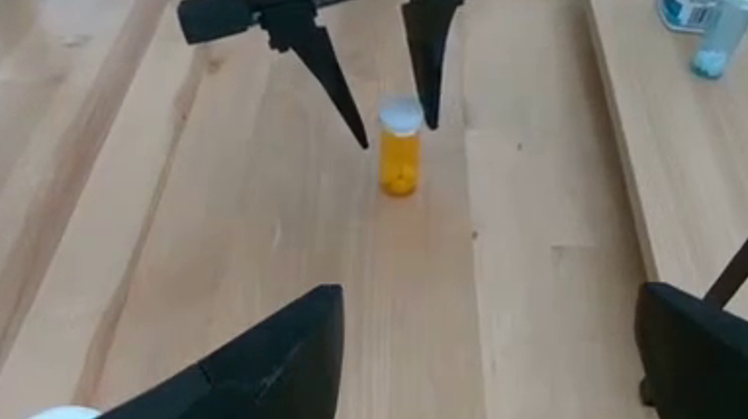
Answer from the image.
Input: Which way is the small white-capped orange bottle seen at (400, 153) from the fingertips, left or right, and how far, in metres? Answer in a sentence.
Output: Lining my fingers up with the small white-capped orange bottle seen at (400, 153) takes a sideways move of 0.027 m to the left.
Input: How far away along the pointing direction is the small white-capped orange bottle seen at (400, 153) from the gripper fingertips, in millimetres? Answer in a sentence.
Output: The along-axis distance from the fingertips to the small white-capped orange bottle seen at (400, 153) works out to 257 mm.
